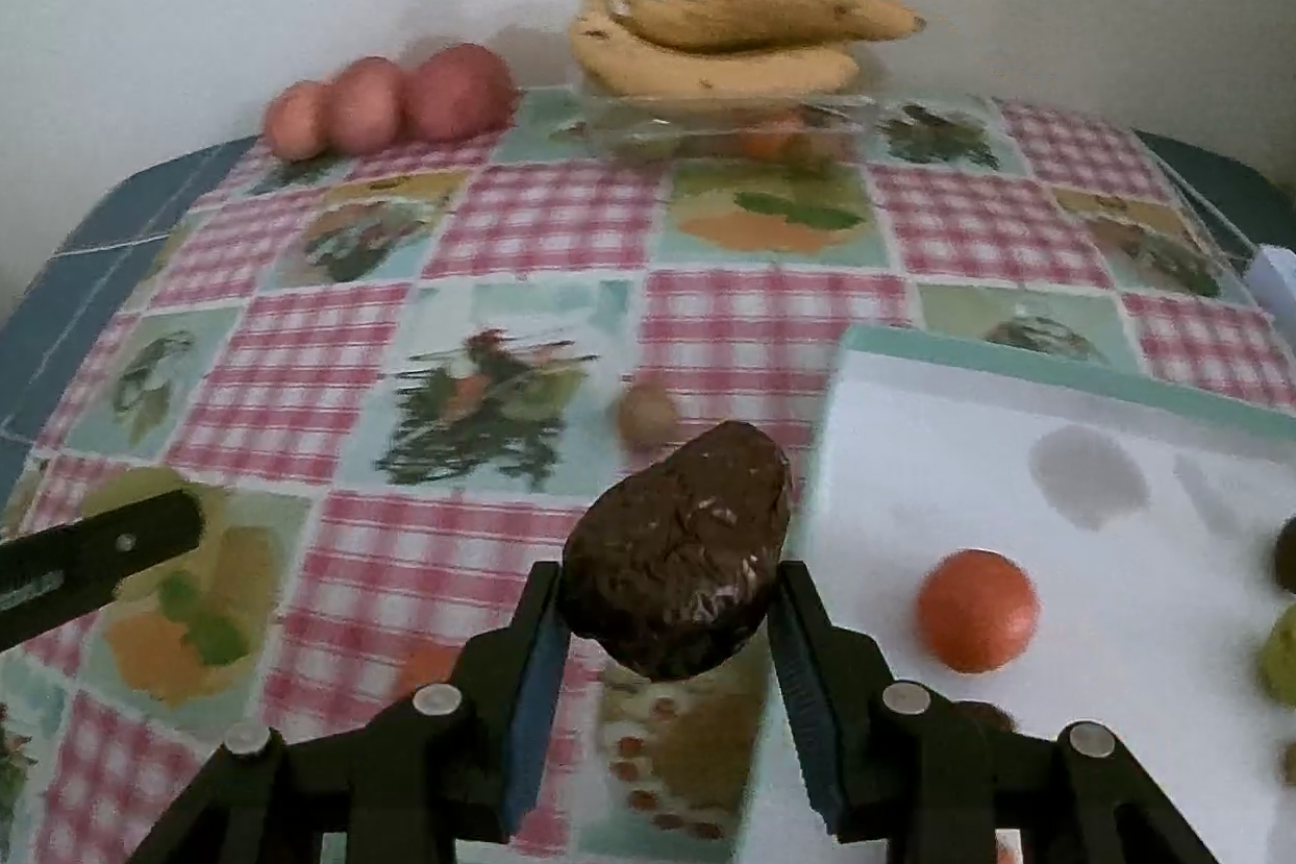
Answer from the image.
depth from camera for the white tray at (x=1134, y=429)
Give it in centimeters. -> Roughly 23 cm from the viewpoint.
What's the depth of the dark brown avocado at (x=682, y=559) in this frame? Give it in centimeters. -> Depth: 10 cm.
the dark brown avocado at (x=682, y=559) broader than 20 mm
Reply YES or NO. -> YES.
